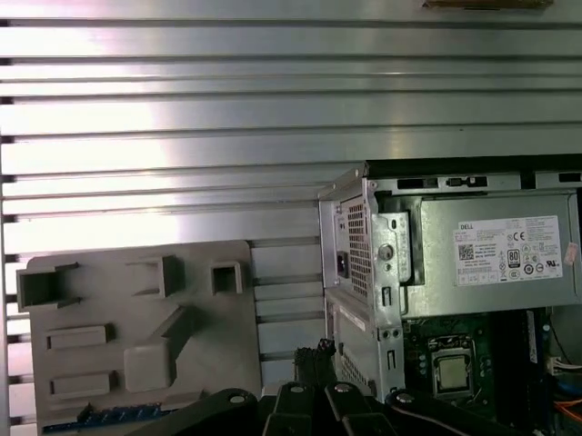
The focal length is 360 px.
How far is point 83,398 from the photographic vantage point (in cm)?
34.9

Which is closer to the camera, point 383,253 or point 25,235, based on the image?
point 383,253

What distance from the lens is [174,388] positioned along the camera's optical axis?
359 mm

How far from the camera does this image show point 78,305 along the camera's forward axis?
13.89 inches

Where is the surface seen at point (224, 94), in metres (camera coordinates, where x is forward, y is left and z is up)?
(0.383, 0.070, 0.136)

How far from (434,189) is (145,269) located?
279mm

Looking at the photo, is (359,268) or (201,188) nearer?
(359,268)

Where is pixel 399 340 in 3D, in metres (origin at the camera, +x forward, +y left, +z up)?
(0.217, -0.066, -0.071)

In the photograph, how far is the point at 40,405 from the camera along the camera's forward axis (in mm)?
347

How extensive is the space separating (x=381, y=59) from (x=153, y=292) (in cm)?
34.6

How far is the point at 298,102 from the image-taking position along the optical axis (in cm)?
39.0

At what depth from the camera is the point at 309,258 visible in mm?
385

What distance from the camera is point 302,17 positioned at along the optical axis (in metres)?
0.394

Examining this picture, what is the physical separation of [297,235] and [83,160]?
234 millimetres

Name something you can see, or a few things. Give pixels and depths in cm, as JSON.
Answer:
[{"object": "metal table", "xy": [183, 101], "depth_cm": 37.8}]

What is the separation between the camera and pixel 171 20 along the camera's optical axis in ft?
1.247

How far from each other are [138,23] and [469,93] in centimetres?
37.4

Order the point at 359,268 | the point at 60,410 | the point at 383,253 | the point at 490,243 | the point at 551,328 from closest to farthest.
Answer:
the point at 383,253 < the point at 490,243 < the point at 359,268 < the point at 60,410 < the point at 551,328
